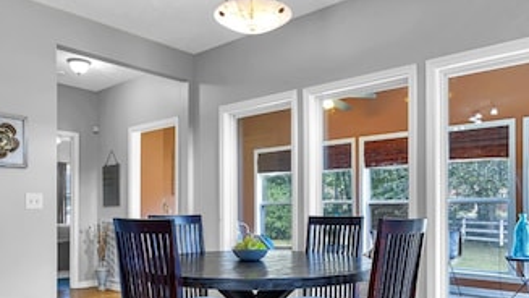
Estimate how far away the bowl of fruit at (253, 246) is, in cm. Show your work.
Endpoints: (232, 248), (273, 248)
Actual span ≈ 21.6 cm
Span in pixels = 273 - 232 = 41 px
Focal length ≈ 470 px
Depth = focal length · actual span / span in pixels = 470 · 21.6 / 41 = 247.6 cm
